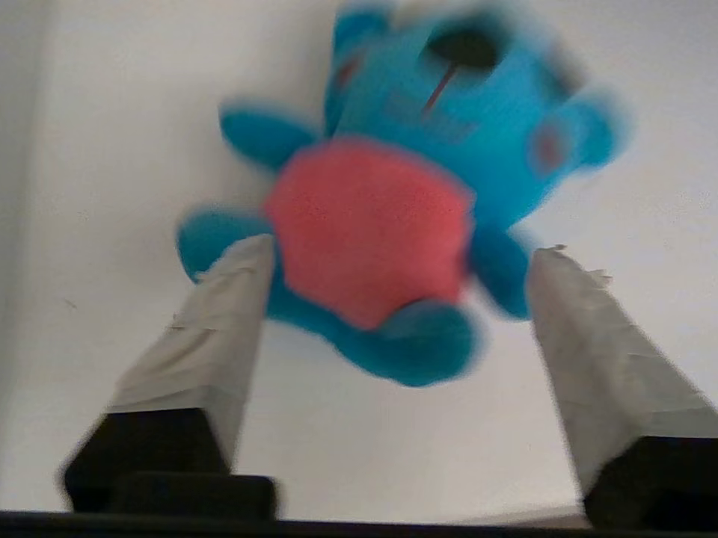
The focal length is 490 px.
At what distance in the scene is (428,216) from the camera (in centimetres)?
17.0

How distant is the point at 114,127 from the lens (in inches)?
9.17

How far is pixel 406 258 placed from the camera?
6.59 inches

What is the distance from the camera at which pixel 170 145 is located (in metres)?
0.235

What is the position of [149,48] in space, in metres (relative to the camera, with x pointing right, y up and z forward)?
(-0.108, 0.114, 0.249)

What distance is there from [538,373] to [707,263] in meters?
0.124

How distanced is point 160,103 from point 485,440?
0.224 metres

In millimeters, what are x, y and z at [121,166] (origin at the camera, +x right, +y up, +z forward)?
(-113, 49, 228)

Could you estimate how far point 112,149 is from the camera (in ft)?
0.755

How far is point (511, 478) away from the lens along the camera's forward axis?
212 millimetres

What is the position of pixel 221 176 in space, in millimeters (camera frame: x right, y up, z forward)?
(-67, 45, 234)

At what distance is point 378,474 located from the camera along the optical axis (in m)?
0.204

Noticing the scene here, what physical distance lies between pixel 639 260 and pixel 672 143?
8.5 centimetres

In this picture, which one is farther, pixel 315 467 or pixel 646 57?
pixel 646 57

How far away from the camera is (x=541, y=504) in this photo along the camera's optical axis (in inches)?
8.34

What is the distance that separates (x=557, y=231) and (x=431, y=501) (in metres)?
0.149

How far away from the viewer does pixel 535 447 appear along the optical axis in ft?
0.714

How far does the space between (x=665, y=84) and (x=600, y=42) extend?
0.048 m

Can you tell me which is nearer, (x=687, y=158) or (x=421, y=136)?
(x=421, y=136)

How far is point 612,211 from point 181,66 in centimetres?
24.2
